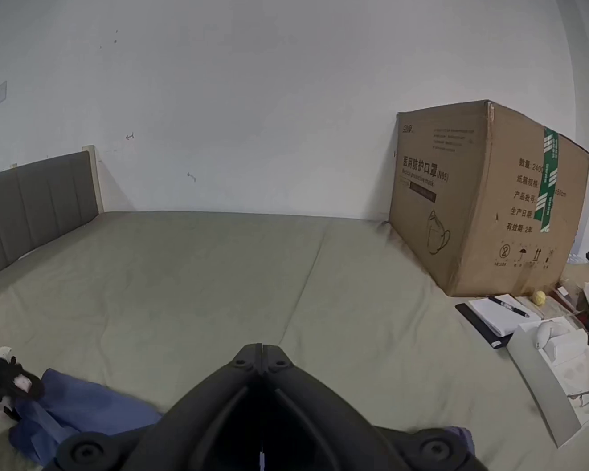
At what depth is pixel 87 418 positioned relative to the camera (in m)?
0.20

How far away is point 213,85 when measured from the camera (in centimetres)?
93.9

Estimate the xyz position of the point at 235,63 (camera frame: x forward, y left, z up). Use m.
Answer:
(0.905, 0.230, 0.739)

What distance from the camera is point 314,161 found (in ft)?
3.52

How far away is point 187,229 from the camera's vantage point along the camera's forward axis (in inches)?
35.92

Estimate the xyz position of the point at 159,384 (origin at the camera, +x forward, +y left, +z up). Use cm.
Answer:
(30.4, 19.9, -23.0)

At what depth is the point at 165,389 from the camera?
0.30 meters

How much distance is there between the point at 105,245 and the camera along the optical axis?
28.92 inches

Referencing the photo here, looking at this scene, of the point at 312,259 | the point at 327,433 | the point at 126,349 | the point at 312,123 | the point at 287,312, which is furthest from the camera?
the point at 312,123

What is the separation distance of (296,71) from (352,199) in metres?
0.61

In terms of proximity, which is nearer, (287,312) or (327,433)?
(327,433)

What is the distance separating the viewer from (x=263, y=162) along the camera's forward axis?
1073 millimetres

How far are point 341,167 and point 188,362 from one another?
37.85 inches

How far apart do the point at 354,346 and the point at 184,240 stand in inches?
25.73

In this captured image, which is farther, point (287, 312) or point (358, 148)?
point (358, 148)

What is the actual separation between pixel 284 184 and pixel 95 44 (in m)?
1.30

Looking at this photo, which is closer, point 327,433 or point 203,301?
point 327,433

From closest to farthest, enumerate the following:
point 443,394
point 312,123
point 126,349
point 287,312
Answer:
point 443,394, point 126,349, point 287,312, point 312,123

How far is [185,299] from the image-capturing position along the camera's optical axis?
512 millimetres

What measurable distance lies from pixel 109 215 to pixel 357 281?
1.24 metres

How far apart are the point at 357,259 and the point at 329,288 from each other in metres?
0.20

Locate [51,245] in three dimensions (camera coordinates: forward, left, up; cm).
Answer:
(69.6, 96.7, -3.7)

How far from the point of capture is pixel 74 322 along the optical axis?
1.228 feet
